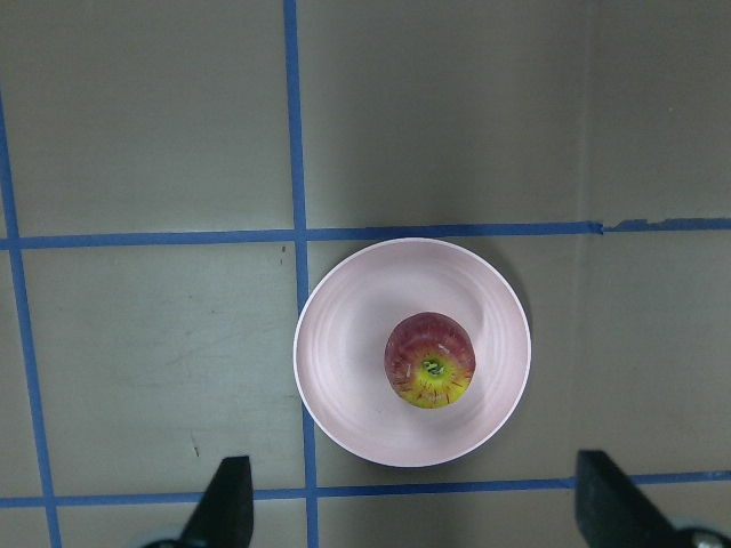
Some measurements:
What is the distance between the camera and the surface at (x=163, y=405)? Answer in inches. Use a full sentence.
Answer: Measured from the camera, the surface at (x=163, y=405) is 19 in away.
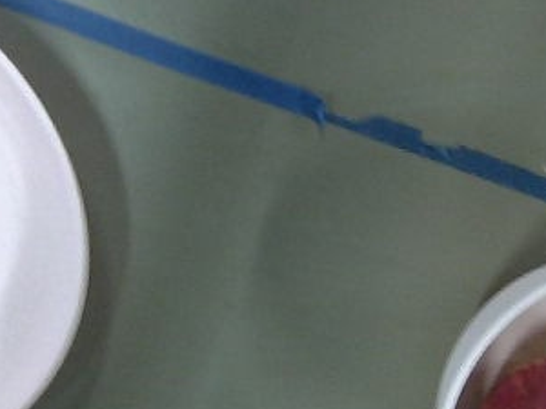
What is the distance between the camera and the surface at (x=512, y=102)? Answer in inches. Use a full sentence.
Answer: Measured from the camera, the surface at (x=512, y=102) is 13 in away.
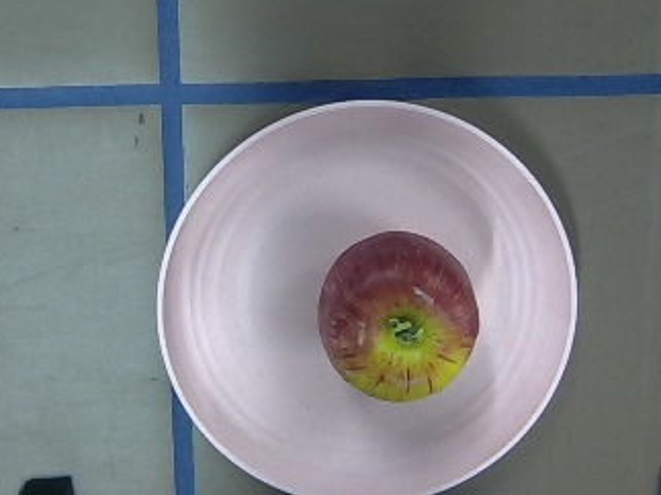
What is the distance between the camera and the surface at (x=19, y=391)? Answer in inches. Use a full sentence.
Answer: Measured from the camera, the surface at (x=19, y=391) is 19 in away.
